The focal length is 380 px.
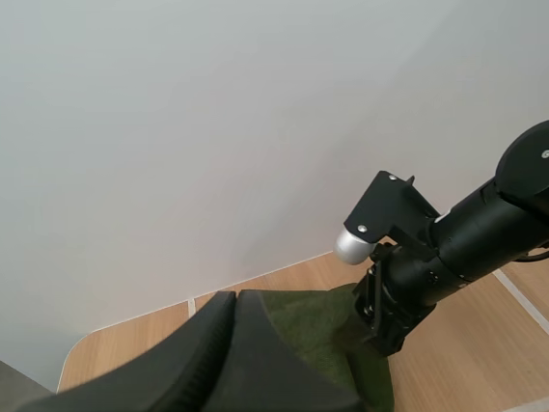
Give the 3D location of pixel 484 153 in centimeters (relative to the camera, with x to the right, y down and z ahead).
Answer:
(31.7, -7.9, 56.0)

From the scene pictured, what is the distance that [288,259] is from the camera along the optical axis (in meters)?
0.613

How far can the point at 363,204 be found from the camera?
0.993ft

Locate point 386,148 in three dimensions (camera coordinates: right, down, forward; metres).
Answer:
(0.154, -0.080, 0.515)

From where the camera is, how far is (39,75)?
0.368 metres

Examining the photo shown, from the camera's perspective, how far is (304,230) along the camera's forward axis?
0.580 meters

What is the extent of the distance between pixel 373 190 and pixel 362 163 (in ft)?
0.686

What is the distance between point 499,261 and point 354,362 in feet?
0.848

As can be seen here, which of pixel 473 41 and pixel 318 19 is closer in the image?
pixel 318 19

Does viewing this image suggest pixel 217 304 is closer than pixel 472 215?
Yes

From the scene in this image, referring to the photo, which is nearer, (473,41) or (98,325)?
(473,41)

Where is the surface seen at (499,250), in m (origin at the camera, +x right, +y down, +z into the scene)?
(0.152, 0.030, 0.249)

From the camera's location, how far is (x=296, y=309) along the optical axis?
0.533m

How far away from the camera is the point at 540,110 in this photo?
20.91 inches

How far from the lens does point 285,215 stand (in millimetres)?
552

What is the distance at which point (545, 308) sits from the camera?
459 mm

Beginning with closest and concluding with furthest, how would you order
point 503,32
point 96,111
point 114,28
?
point 114,28
point 96,111
point 503,32

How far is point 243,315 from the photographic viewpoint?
10.4 centimetres

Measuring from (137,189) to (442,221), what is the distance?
0.354 m

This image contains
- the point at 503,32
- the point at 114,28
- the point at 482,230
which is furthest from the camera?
the point at 503,32

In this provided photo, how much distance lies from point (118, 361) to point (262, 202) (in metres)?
0.331

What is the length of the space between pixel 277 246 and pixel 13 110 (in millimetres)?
377

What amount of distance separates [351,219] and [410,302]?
92mm
